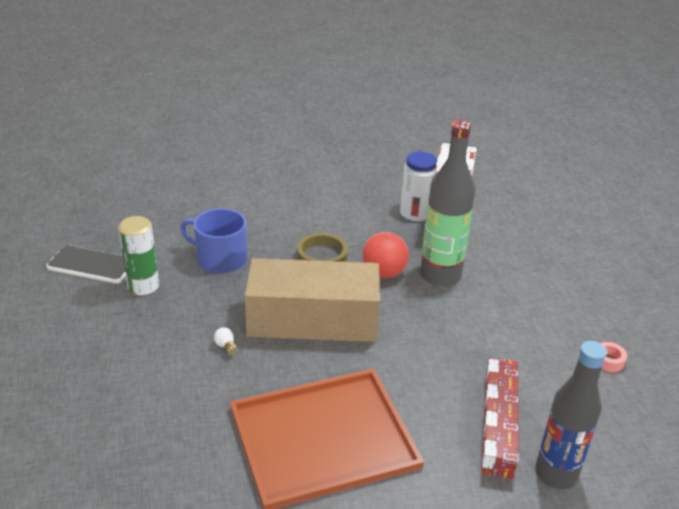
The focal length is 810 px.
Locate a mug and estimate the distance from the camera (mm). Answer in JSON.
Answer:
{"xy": [219, 248], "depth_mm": 1410}

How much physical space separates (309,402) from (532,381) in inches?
13.77

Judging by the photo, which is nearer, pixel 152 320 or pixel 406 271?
pixel 152 320

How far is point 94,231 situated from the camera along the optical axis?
1.532m

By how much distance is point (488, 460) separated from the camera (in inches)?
42.79

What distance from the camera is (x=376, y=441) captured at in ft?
3.746

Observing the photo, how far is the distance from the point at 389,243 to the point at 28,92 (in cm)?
110.8

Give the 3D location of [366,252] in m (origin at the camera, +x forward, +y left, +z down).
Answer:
(1.417, -0.048, -0.003)

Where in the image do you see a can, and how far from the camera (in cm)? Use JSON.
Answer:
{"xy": [139, 255], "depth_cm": 133.1}

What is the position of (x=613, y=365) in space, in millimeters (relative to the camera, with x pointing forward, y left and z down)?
(1267, -431, 174)

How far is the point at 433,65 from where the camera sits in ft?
7.264

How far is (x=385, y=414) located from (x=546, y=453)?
0.239 meters

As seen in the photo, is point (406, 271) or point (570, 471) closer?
point (570, 471)

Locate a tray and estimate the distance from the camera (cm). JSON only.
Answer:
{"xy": [323, 438], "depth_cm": 114.3}

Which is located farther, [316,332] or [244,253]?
[244,253]

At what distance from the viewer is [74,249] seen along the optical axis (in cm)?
147.0

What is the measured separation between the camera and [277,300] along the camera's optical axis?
1.263m

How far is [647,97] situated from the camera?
2.097m

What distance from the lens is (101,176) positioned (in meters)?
1.691

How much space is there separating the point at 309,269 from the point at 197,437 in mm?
330
